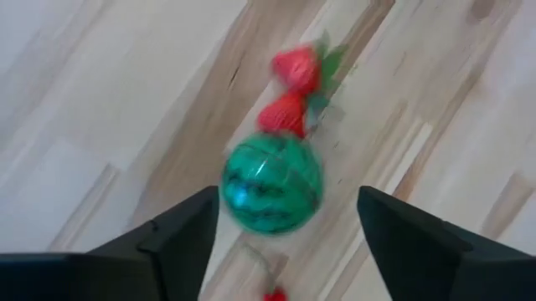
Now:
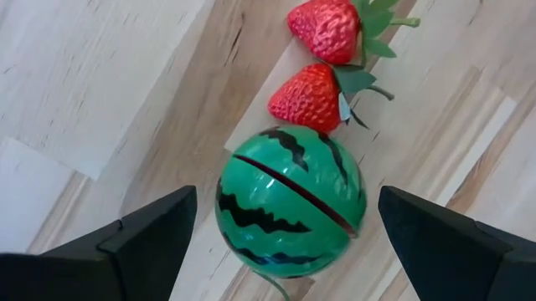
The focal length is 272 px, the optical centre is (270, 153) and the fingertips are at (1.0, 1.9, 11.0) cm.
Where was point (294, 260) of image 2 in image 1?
[276, 214]
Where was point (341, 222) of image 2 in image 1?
[306, 196]
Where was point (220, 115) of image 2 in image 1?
[222, 125]
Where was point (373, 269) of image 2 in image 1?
[334, 253]
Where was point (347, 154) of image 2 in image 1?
[312, 155]
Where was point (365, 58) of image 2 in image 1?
[325, 89]
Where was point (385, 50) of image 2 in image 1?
[337, 84]
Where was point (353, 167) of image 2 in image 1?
[315, 165]
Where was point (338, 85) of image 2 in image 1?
[305, 106]
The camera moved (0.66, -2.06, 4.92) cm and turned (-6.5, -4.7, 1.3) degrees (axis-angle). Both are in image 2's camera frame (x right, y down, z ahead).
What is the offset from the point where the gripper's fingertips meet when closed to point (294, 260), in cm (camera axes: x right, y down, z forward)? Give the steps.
In image 1: (276, 214)
Lens distortion: small
With the camera's turn undone = (276, 214) rotated by (6.5, 4.7, -1.3) degrees = (299, 182)
Parallax in y = 182 - 260 = -78 px
Pixels from centre = 182 - 153 = 29 px
Depth = (focal length · move down - pixels from centre · move ahead) / parallax = (272 · (-2.06) - 29 · 4.92) / (-78) = (-560.32 - 142.68) / (-78) = -703 / (-78) = 9.0 cm
Right of the camera = (x - centre x) · depth / focal length = (294 - 270) · 9.0 / 272 = 0.8 cm
Down from the camera = (y - centre y) · depth / focal length = (260 - 153) · 9.0 / 272 = 3.5 cm
From the fingertips = (right, down, depth) - fingertips = (0.8, 3.5, 9.0) - (1.0, 1.9, 11.0) = (-0.2, 1.6, -2.0) cm
Would the fingertips close on that exact spot? yes
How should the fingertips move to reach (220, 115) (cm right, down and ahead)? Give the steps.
In image 1: (222, 125)
Lens distortion: small
With the camera's turn undone = (222, 125) rotated by (6.5, 4.7, -1.3) degrees = (243, 95)
Parallax in x = 243 - 220 = 23 px
Pixels from centre = 243 - 270 = -27 px
Depth = (focal length · move right - pixels from centre · move ahead) / parallax = (272 · 0.66 - (-27) · 4.92) / 23 = (179.52 - (-132.84)) / 23 = 312.36 / 23 = 13.6 cm
Right of the camera = (x - centre x) · depth / focal length = (220 - 270) · 13.6 / 272 = -2.5 cm
Down from the camera = (y - centre y) · depth / focal length = (115 - 153) · 13.6 / 272 = -1.9 cm
From the fingertips = (right, down, depth) - fingertips = (-2.5, -1.9, 13.6) - (1.0, 1.9, 11.0) = (-3.5, -3.8, 2.6) cm
Would the fingertips close on that exact spot? no
